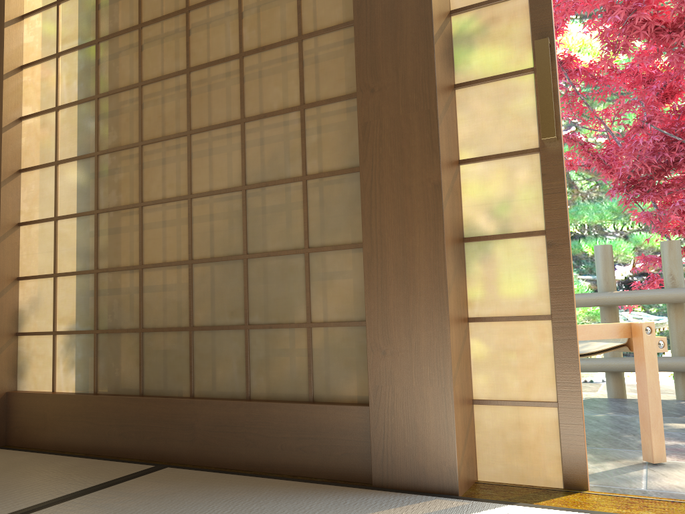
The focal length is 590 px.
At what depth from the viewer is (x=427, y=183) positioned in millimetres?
1725

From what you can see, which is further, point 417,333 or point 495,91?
point 495,91

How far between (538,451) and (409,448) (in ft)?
1.25

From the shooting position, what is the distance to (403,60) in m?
1.79

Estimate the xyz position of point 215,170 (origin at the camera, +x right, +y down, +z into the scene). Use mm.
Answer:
(-473, -321, 2214)

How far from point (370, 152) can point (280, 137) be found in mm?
419

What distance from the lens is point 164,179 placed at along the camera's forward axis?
2.33m

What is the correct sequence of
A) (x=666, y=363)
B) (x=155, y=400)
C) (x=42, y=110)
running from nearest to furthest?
1. (x=155, y=400)
2. (x=42, y=110)
3. (x=666, y=363)

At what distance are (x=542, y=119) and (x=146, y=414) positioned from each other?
67.7 inches

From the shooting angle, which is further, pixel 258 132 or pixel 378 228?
pixel 258 132

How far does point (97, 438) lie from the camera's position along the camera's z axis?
233 centimetres

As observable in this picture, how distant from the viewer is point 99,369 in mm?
2421

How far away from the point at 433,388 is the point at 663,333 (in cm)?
640

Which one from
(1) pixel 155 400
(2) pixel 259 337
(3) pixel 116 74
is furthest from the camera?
(3) pixel 116 74

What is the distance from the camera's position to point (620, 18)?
3.79m

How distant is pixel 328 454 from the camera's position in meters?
1.86

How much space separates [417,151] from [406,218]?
0.65ft

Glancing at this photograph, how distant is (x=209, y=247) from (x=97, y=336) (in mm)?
674

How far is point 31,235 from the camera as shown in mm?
2684

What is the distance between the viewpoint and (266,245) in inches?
82.1

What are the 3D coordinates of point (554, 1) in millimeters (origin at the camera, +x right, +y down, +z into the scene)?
(1403, -1690, 3918)

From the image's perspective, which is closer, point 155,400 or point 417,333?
point 417,333

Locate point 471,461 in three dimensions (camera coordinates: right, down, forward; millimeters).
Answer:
(382, 604, 1753)
